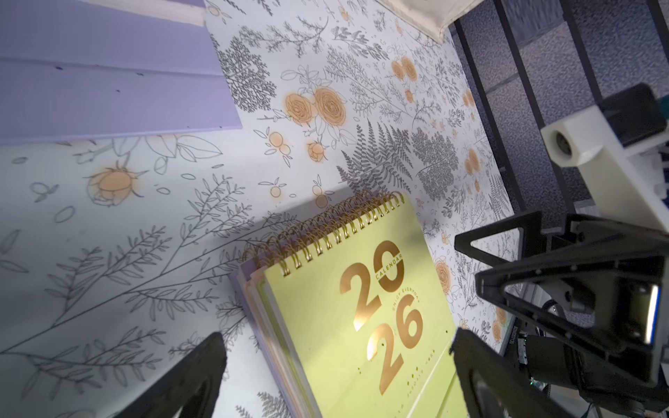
The surface at <279, 91> lies at roughly 20.7 centimetres from the camera.
The surface at <102, 309> lies at roughly 11.2 centimetres from the camera.
The surface at <471, 237> lies at roughly 23.0 centimetres from the camera.
The surface at <159, 231> lies at roughly 13.2 centimetres from the camera.
